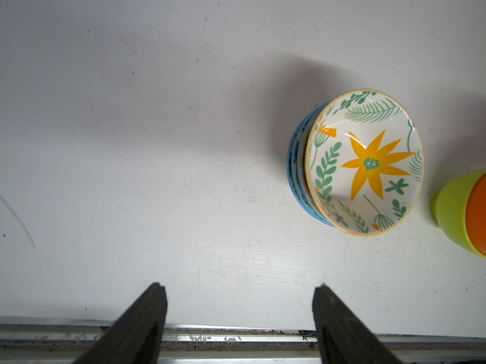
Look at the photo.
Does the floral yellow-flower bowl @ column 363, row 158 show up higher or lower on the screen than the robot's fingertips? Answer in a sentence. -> The floral yellow-flower bowl @ column 363, row 158 is higher in the image.
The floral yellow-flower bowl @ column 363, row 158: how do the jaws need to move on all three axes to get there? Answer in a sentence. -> Shift 13.5 centimetres right, 0.4 centimetres up and 14.9 centimetres forward.
